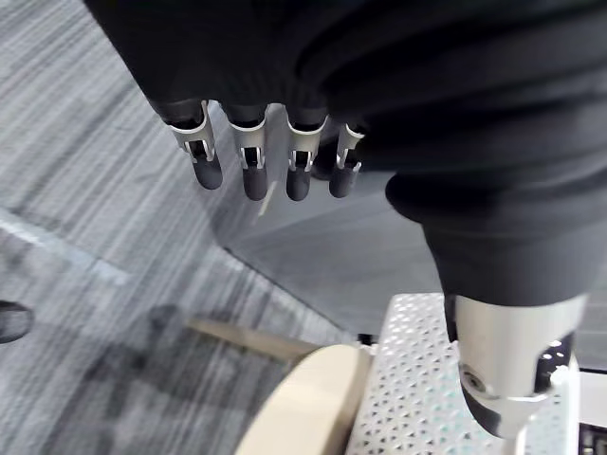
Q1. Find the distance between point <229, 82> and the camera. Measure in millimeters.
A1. 74 millimeters

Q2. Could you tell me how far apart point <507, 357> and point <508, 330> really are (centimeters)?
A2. 1.9 centimeters

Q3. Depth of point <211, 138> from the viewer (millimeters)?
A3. 139 millimeters

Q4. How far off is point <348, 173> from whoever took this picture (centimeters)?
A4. 14.6 centimeters

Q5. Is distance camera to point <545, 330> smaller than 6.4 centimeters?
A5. no

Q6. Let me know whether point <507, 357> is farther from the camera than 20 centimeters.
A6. no

